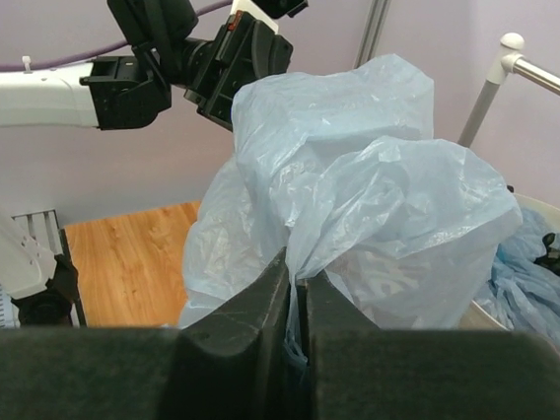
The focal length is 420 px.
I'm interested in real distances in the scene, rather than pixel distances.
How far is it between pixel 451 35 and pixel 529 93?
0.679 ft

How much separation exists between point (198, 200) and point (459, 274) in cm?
98.4

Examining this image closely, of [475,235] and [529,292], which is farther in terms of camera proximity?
[529,292]

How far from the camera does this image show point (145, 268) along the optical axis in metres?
0.862

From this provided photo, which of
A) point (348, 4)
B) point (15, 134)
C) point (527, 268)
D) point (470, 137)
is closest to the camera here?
point (470, 137)

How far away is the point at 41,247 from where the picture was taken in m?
0.624

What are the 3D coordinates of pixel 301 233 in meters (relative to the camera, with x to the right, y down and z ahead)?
(0.007, 0.007, 0.126)

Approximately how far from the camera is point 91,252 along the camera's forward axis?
0.873m

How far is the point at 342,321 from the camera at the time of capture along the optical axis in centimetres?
8.3

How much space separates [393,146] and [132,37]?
360 millimetres

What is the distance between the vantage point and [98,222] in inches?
36.98

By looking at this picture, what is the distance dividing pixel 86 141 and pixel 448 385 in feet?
3.092

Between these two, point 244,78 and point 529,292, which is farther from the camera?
point 529,292

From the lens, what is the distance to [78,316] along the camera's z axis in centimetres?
75.8

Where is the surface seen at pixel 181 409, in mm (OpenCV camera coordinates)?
(-9, 19, 41)

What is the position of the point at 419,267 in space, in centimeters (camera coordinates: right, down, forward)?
(4.7, 1.9, 13.9)

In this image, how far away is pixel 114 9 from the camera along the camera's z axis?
40.6 cm

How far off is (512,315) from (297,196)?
0.619 metres

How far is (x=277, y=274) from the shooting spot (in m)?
0.114

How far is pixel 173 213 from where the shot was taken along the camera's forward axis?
0.993 metres

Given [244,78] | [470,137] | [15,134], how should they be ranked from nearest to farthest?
1. [244,78]
2. [470,137]
3. [15,134]

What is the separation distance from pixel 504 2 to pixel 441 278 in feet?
2.541

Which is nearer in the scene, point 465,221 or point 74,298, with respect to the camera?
point 465,221
